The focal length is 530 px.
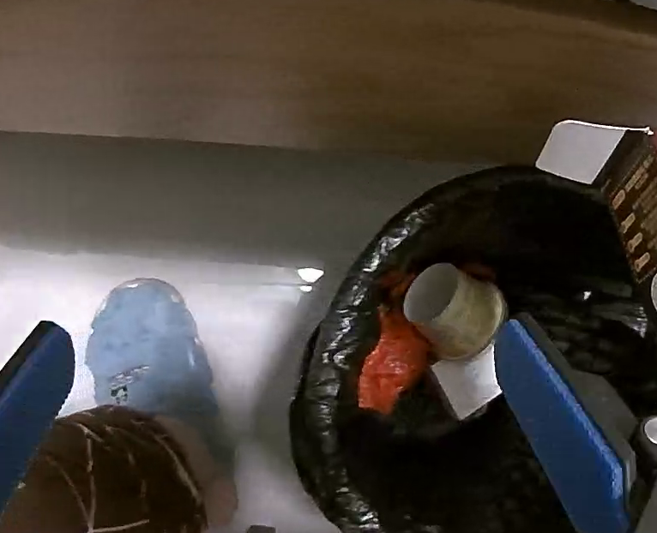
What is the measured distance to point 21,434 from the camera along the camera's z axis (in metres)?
0.084

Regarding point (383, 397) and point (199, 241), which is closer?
point (383, 397)

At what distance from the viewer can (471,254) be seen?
397 mm

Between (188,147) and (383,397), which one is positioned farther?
(188,147)

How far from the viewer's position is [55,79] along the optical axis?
0.207 meters

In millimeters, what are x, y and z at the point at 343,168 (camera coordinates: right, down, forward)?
(17, -106, 563)

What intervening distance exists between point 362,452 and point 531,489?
163 millimetres

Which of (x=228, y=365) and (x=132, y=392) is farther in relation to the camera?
(x=228, y=365)

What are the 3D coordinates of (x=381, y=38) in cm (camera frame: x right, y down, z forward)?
(1.9, -7.9, 17.0)

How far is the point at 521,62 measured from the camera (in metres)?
0.182

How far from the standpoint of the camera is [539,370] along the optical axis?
0.099 m

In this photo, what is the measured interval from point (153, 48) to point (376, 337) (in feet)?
0.721

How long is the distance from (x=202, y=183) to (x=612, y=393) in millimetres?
509

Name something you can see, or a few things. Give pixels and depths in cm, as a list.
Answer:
- paper tube (455, 303): 37.7 cm
- black-lined bin (467, 513): 36.4 cm

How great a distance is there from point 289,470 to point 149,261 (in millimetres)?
266

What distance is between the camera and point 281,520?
527 mm

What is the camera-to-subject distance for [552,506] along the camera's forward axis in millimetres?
355

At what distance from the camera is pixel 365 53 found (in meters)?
0.183
